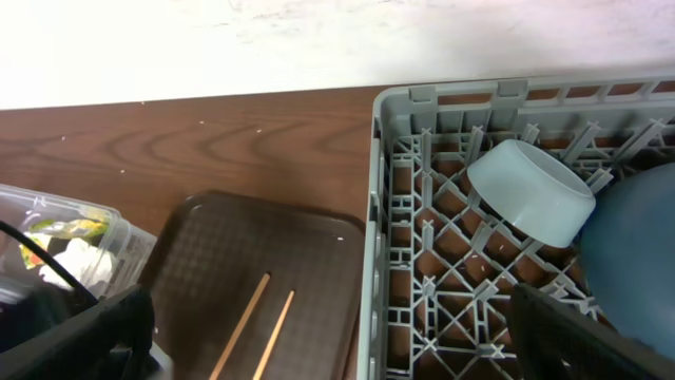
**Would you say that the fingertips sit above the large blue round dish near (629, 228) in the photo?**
no

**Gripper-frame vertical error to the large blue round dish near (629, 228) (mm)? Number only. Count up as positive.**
-80

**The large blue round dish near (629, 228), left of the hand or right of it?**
right

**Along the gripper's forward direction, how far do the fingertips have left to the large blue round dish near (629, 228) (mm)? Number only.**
179

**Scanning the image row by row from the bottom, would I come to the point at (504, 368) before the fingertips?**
yes

